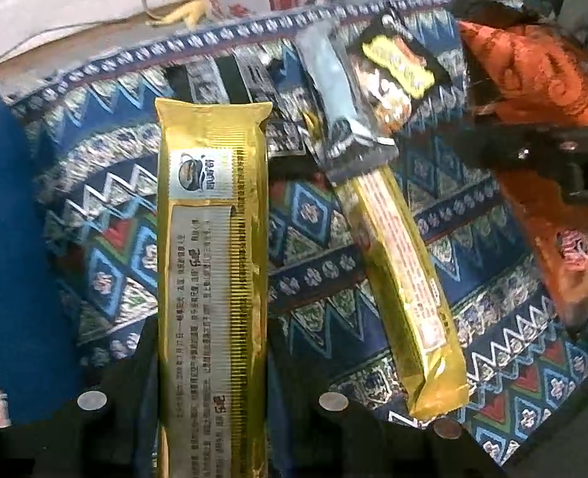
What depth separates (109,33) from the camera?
0.74 m

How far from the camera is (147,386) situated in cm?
8.2

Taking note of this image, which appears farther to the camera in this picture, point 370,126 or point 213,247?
point 370,126

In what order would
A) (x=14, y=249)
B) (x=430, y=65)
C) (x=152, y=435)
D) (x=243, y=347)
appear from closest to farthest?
1. (x=152, y=435)
2. (x=243, y=347)
3. (x=14, y=249)
4. (x=430, y=65)

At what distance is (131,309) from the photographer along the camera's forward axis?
198 mm

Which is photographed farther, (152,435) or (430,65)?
(430,65)

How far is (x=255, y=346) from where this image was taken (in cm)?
10.0

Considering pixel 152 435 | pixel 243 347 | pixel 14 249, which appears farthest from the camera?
pixel 14 249

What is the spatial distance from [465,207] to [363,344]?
14.7 centimetres

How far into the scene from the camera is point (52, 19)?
0.63 metres

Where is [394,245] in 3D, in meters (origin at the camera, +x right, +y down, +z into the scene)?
(0.061, 0.004, 0.229)

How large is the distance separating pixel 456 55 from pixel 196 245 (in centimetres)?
38.1

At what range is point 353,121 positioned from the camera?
0.742 ft

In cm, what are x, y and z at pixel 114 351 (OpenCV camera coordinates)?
(-9.9, 6.5, 19.5)

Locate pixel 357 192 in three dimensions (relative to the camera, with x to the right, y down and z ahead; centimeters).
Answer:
(4.1, -2.9, 24.2)

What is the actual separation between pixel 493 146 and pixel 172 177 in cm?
13.2

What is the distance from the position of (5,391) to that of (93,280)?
0.12 metres

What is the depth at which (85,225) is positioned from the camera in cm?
21.5

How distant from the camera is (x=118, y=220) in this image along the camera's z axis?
21.3cm

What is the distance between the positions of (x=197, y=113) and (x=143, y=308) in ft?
0.41

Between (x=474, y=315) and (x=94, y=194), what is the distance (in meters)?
0.27

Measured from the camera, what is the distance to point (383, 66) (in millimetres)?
283

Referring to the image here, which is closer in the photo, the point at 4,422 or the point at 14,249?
the point at 4,422
